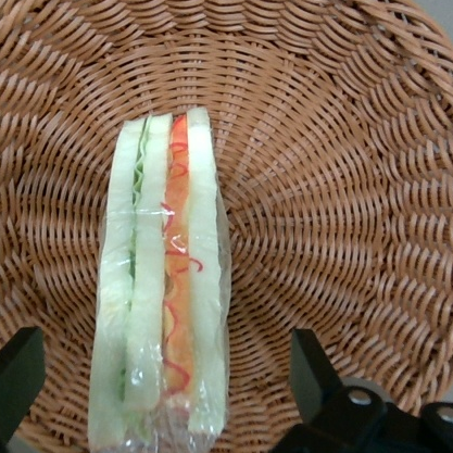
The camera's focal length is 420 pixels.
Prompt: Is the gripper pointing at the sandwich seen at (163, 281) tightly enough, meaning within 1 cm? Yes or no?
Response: No

